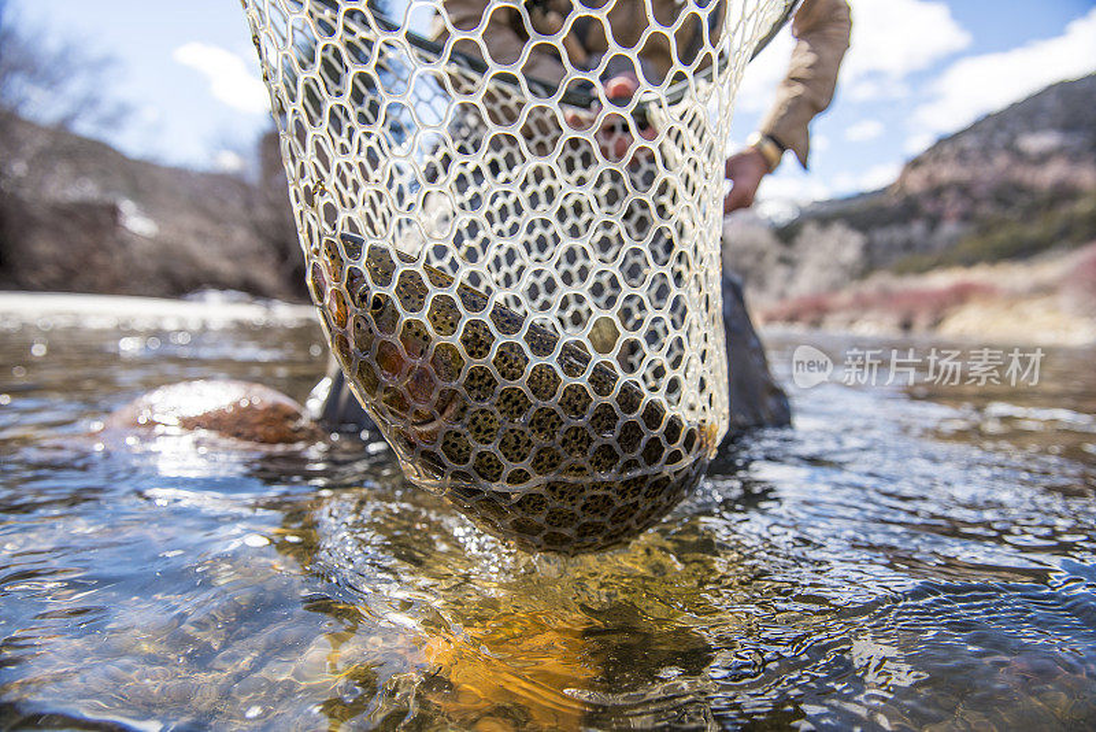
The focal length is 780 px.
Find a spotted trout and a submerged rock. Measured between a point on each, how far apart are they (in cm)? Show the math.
Spotted trout: pixel (500, 405), depth ≈ 62.9 cm
Submerged rock: pixel (218, 413), depth ≈ 128.8 cm
Difference in the image plane ≈ 50.7 cm
Depth difference = 128.8 - 62.9 = 65.9 cm
Total distance = √(difference in the image plane² + depth difference²) = √(50.7² + 65.9²) = 83.1 cm
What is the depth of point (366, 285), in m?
0.610
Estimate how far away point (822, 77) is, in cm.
120.0
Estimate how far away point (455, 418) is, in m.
0.627
